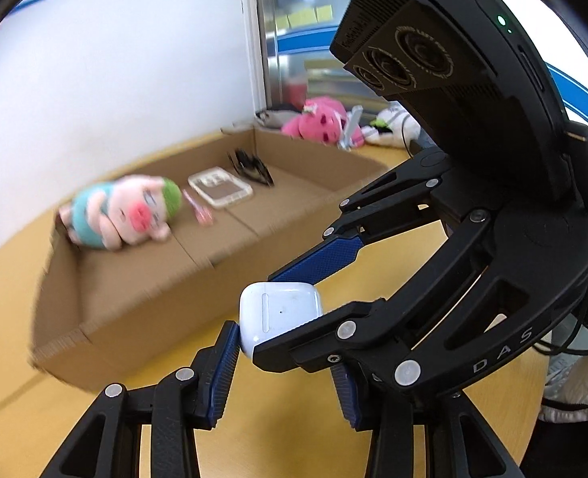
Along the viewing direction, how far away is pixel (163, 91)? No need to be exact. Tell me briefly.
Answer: From the lens, pixel (163, 91) is about 0.72 m away.
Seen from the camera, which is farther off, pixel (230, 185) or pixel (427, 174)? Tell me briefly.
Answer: In this photo, of pixel (230, 185) and pixel (427, 174), the more distant one is pixel (230, 185).
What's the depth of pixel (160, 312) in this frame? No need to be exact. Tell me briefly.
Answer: Pixel (160, 312) has a depth from the camera of 0.16 m.
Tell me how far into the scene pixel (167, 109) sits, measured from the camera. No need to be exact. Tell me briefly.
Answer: Relative to the camera, pixel (167, 109) sits at a depth of 0.77 m.
